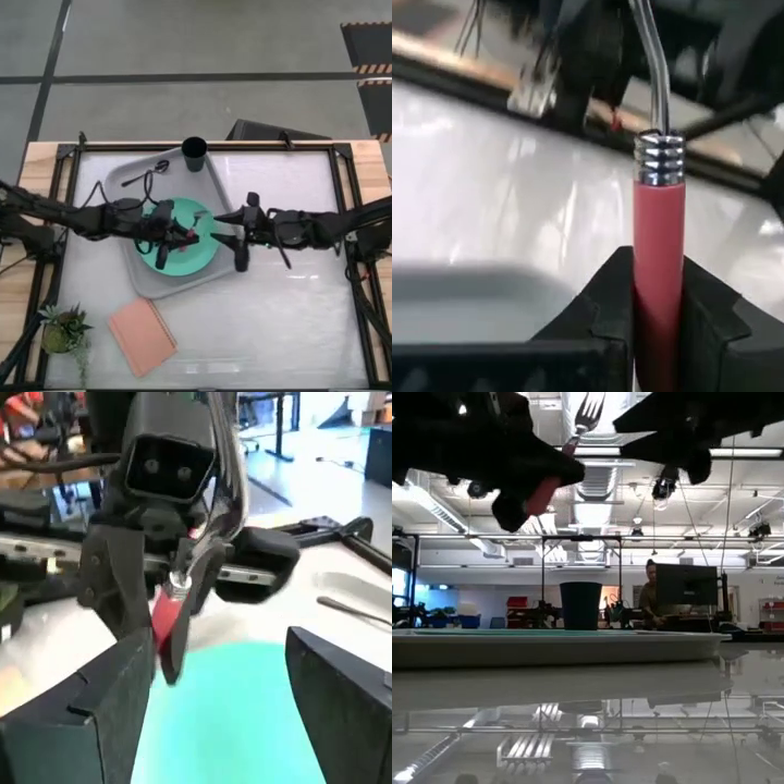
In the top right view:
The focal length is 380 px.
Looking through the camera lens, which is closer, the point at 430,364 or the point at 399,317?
the point at 430,364

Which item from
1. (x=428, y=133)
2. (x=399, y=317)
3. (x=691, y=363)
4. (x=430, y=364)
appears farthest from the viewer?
(x=428, y=133)

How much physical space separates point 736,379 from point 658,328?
1.08 inches

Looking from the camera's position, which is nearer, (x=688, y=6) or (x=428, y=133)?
(x=688, y=6)

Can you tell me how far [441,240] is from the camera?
1.158 ft

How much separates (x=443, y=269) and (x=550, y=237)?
13.0 centimetres

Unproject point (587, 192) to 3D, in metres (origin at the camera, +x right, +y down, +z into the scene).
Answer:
(-0.001, -0.004, 0.493)

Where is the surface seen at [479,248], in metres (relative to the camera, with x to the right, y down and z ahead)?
(-0.099, 0.048, 0.359)

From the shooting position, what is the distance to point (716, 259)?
18.16 inches

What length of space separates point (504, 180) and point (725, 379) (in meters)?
0.420

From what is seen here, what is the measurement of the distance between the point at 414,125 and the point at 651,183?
477 millimetres

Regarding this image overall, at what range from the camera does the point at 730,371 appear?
0.052m

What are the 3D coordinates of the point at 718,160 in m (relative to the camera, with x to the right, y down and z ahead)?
(0.222, -0.060, 0.640)

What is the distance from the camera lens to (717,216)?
1.782 ft

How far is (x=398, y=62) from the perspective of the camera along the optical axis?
0.575m

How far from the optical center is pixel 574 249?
1.311 feet

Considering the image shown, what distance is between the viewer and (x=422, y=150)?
0.453 m

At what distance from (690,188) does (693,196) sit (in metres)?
0.021

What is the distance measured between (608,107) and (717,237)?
300mm

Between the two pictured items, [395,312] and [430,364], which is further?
[395,312]

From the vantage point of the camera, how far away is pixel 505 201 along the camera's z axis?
42.8 cm

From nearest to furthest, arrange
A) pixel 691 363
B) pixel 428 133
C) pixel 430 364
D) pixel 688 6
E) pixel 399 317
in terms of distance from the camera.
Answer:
1. pixel 430 364
2. pixel 691 363
3. pixel 688 6
4. pixel 399 317
5. pixel 428 133

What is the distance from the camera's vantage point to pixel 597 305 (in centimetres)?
7.0
